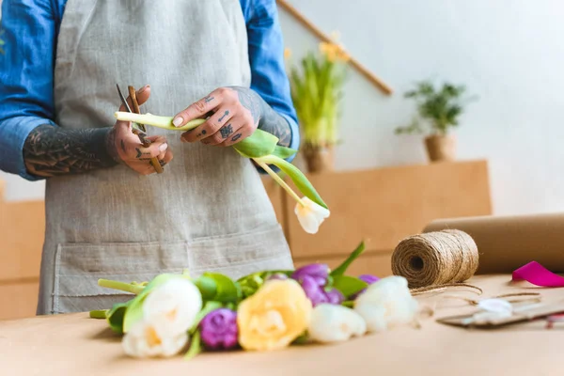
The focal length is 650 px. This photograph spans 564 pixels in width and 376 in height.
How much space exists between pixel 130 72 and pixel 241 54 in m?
0.24

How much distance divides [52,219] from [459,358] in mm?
988

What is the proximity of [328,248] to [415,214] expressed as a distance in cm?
40

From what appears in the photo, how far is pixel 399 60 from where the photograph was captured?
3043mm

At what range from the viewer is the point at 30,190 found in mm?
3381

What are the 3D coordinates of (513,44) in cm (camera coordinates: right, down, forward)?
(105, -65, 294)

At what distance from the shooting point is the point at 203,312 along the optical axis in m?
0.55

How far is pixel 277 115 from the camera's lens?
131cm

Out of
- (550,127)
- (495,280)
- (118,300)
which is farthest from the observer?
(550,127)

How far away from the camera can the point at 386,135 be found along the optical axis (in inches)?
120

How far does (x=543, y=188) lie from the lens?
114 inches

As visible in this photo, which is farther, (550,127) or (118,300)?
(550,127)

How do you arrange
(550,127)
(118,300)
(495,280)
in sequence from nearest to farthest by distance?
(495,280) → (118,300) → (550,127)

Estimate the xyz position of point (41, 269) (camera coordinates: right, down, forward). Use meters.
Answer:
(-0.46, 0.16, 1.24)

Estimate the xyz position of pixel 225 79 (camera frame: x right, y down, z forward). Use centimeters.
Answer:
(-11, -21, 128)

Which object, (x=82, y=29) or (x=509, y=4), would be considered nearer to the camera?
(x=82, y=29)

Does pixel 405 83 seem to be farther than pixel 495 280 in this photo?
Yes

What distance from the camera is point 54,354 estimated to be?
0.59 metres

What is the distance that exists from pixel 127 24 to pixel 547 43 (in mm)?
2233

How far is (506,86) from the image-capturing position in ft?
9.66

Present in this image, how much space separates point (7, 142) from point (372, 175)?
1798 millimetres

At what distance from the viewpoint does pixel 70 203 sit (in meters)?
1.24

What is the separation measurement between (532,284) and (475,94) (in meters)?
2.27
